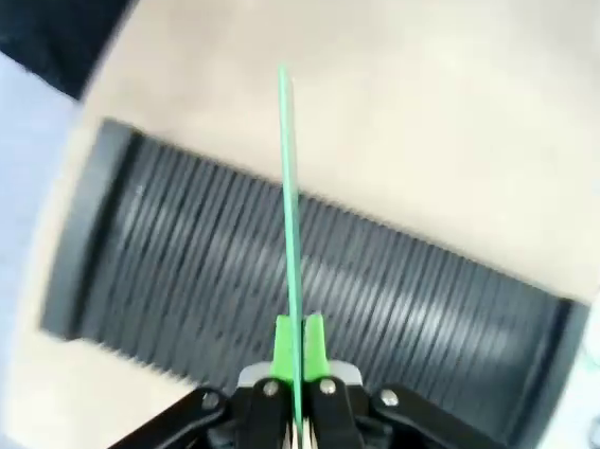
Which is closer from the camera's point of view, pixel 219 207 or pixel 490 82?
pixel 219 207

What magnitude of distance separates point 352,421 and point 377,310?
0.735 ft

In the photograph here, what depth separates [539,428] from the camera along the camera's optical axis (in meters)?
0.29

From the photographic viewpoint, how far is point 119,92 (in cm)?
31.6

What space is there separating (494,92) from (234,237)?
29.7 centimetres

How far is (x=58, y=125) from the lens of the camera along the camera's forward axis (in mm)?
1153

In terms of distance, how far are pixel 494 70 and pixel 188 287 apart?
1.207 feet

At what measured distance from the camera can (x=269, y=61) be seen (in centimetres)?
32.8

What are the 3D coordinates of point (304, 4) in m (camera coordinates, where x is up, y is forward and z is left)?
(0.214, 0.332, -0.004)

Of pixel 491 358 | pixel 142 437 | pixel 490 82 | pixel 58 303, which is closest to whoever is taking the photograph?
pixel 142 437

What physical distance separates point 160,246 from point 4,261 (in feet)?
4.19

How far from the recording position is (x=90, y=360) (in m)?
0.29

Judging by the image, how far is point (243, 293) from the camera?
0.972ft

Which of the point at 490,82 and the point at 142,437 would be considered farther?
the point at 490,82

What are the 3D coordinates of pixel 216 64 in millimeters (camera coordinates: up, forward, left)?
(146, 324, 76)

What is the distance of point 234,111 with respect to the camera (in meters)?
0.32

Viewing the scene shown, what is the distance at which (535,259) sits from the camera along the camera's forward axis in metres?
0.35

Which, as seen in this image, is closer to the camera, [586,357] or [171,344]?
[171,344]

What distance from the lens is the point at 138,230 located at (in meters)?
0.29

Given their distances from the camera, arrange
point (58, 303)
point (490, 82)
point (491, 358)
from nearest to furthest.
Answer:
point (58, 303), point (491, 358), point (490, 82)

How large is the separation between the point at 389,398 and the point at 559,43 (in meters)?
0.48

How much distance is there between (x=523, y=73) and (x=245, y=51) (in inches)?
11.71

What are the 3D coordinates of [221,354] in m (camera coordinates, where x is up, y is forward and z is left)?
(-0.103, 0.291, 0.063)
